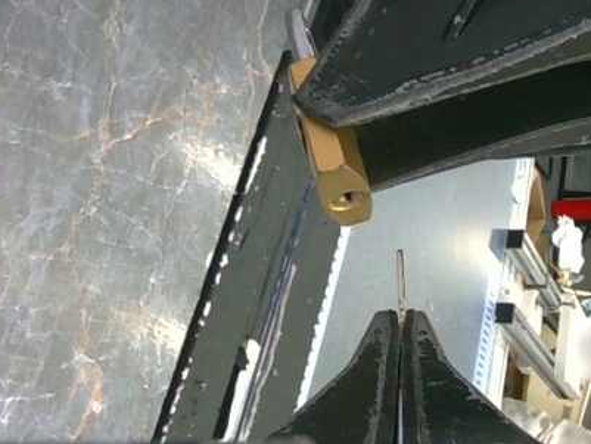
Can you tell how far pixel (347,279) is from the camera? A rough figure will do. Tell me briefly.
Answer: Pixel (347,279) sits about 54 cm away.
Can you tell how far pixel (167,419) is from the camera? A rough figure will do. Tell me briefly.
Answer: Pixel (167,419) sits about 38 cm away.
Can you tell how far pixel (469,370) is from the camera? A rough figure will do. Tell me briefly.
Answer: Pixel (469,370) sits about 75 cm away.
Can you tell how far pixel (453,338) is from the camera? A rough figure will do. Tell me briefly.
Answer: Pixel (453,338) sits about 71 cm away.
Can you tell how far pixel (252,297) is from the camera? A rough figure will do. Tell me briefly.
Answer: Pixel (252,297) sits about 45 cm away.
Can you tell how far pixel (431,313) is from the camera? A rough figure will do. Tell me briefly.
Answer: Pixel (431,313) sits about 67 cm away.
